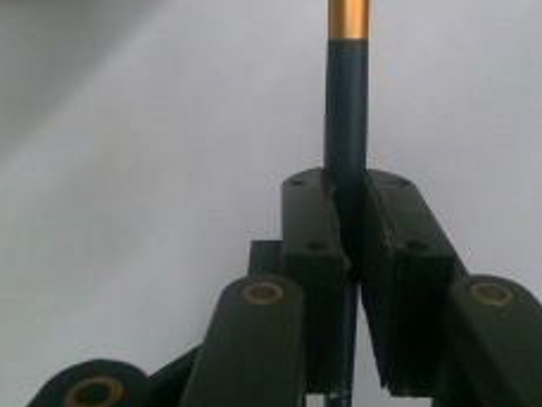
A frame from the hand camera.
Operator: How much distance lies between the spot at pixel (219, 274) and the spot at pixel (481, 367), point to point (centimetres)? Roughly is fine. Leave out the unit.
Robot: 11
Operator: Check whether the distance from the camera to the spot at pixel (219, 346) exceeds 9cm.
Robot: no
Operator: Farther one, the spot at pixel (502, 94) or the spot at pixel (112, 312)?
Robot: spot at pixel (502, 94)
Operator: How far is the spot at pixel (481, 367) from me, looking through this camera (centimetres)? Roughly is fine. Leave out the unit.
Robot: 6
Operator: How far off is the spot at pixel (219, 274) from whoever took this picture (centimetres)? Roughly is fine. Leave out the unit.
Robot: 16
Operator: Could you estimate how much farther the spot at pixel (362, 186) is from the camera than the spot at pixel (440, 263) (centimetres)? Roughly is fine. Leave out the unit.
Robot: 2
